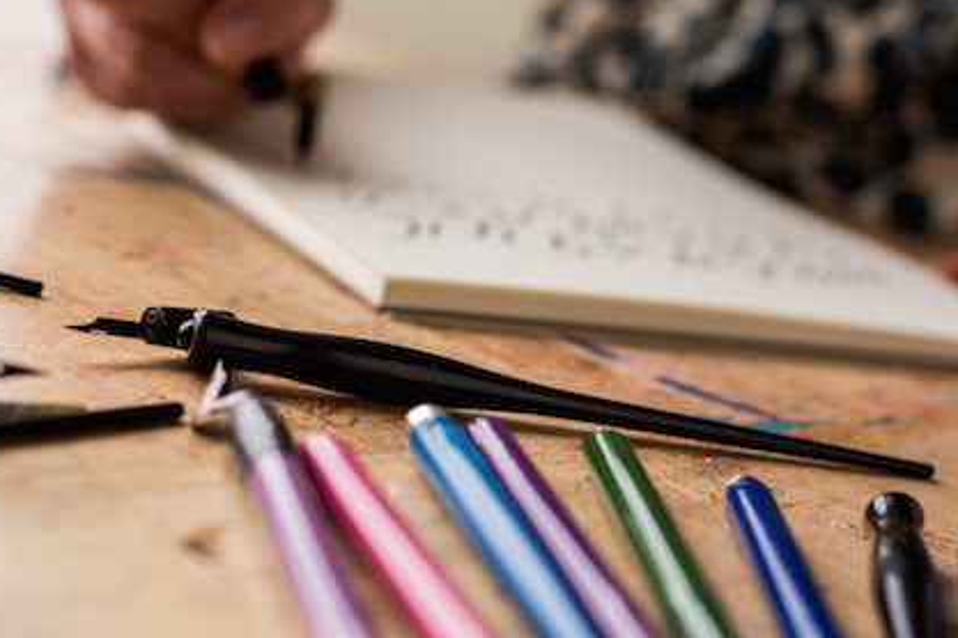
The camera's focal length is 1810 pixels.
(1) From this vantage point, how far off is the open notebook, in mm? Roughly is fine.
Solution: 471mm
(2) Please compare the blue pen seen at <557, 611> and point <529, 324> and say which is nearer to the camera.
Solution: The blue pen seen at <557, 611>
(3) Distance from point <529, 324> to the blue pen seen at <557, 611>, in mm? Roughly is fine.
Solution: 164mm
(4) Does the black pen seen at <439, 382> appear closer to the camera than the green pen seen at <699, 627> in this picture?
Solution: No
(5) Estimate the distance between the camera and point <345, 489>. Give it in mm. Roughly is fine.
Solution: 283mm
(6) Next, the distance between the open notebook seen at <580, 230> and the green pen seen at <699, 627>. Give it in mm. Roughly is fine.
Solution: 217mm
(7) What distance separates point <74, 563> from the camera, in mm? Roughly is fine.
Solution: 265mm
